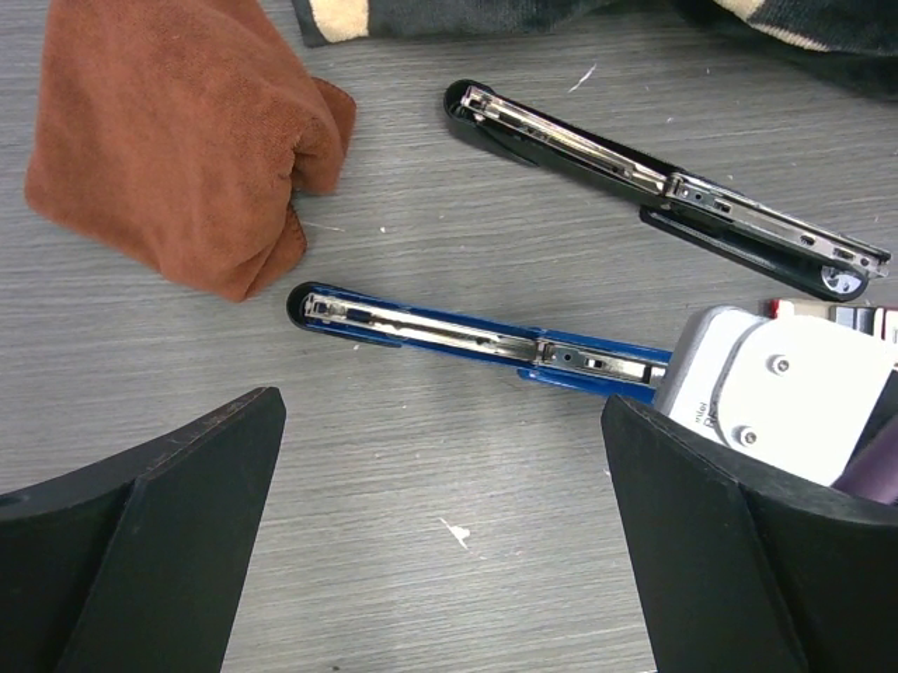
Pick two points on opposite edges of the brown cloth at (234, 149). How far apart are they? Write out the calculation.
Actual size ~ 15.2 cm
Edges: (37, 122), (342, 164)
Size in pixels = sqrt((342 - 37)**2 + (164 - 122)**2) = 308 px
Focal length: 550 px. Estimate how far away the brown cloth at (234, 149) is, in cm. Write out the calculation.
Distance from the camera = focal length * actual size / size in pixels = 550 * 15.2 / 308 = 27.1 cm
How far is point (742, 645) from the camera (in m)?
0.08
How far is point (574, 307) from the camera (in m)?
0.34
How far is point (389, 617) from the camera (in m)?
0.33
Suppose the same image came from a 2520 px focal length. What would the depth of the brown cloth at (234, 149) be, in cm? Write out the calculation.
Distance from the camera = focal length * actual size / size in pixels = 2520 * 15.2 / 308 = 124.4 cm
